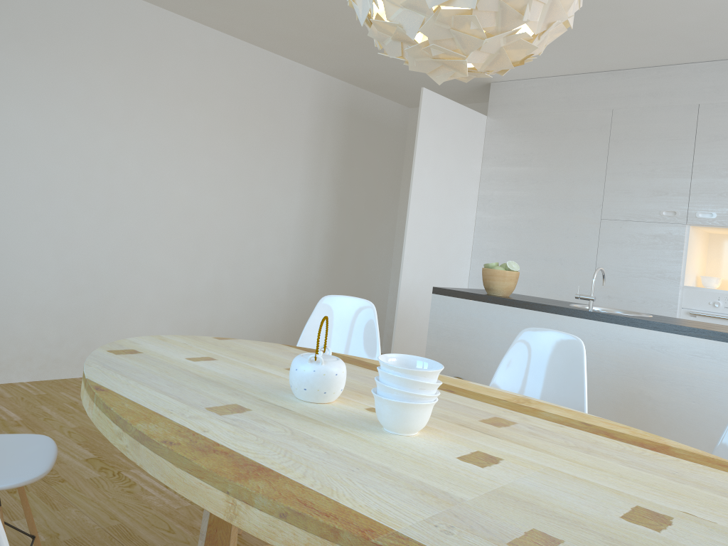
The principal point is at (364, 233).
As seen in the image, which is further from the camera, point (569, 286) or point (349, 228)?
point (349, 228)

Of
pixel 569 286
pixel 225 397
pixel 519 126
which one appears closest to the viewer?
pixel 225 397

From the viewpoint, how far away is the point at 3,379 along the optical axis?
4.00 metres

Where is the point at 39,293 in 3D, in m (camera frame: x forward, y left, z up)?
(4.13, 2.13, -0.39)

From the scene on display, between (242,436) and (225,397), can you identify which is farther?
(225,397)

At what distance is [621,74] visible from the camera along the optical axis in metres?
4.80

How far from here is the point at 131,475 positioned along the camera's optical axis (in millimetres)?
2802

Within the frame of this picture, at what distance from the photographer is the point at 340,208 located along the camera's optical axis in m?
6.20

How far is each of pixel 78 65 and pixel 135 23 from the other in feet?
1.77

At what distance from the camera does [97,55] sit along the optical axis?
4.29 meters

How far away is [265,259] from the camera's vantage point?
5.53m

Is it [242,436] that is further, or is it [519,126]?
[519,126]

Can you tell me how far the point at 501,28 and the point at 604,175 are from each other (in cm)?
370

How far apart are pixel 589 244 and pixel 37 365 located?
403cm

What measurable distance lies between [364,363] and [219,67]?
355 cm

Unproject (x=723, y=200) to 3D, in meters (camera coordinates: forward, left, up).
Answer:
(4.27, -2.44, 0.22)

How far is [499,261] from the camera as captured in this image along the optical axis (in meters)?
5.34

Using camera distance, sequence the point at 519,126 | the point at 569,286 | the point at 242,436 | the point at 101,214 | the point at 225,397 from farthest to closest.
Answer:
the point at 519,126, the point at 569,286, the point at 101,214, the point at 225,397, the point at 242,436

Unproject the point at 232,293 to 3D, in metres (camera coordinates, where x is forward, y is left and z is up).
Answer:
(5.29, 1.11, -0.51)

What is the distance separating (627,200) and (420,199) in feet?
5.04

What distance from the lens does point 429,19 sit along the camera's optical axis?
143 centimetres

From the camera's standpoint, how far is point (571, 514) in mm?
1049

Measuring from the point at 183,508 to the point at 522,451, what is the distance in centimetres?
170
